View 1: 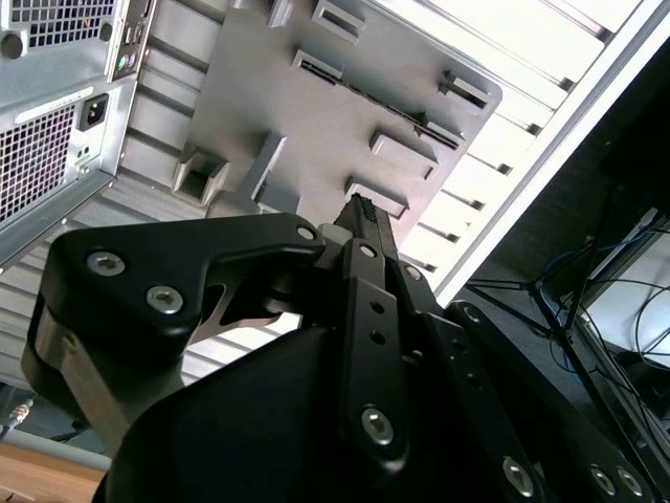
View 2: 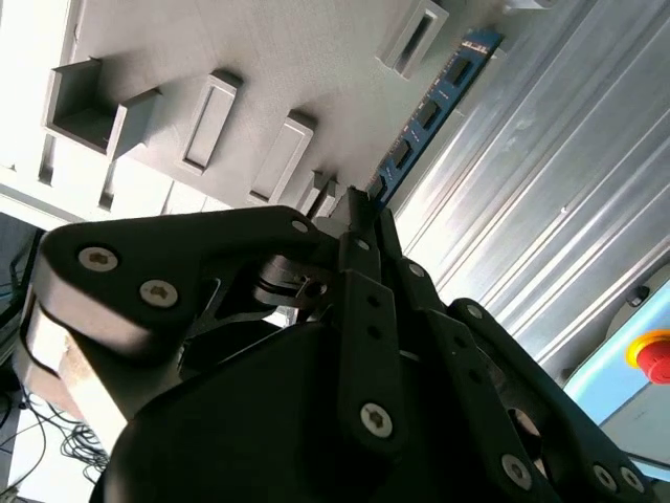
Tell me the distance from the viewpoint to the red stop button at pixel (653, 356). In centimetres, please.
27.3
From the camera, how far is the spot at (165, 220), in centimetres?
9.3
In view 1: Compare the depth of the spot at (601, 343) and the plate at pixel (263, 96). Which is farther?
spot at (601, 343)
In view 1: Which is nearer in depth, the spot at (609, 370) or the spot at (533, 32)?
spot at (533, 32)
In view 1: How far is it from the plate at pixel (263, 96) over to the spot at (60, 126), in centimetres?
14.6
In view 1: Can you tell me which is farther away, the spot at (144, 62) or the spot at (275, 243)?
spot at (144, 62)
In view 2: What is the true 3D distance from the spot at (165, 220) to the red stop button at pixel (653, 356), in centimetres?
31.9
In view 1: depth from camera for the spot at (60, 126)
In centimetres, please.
27.9
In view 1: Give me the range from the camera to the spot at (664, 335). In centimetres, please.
136.7
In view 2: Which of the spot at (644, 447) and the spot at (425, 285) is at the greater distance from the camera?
spot at (644, 447)
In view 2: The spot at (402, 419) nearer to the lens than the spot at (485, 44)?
Yes
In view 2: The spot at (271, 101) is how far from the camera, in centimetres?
23.9
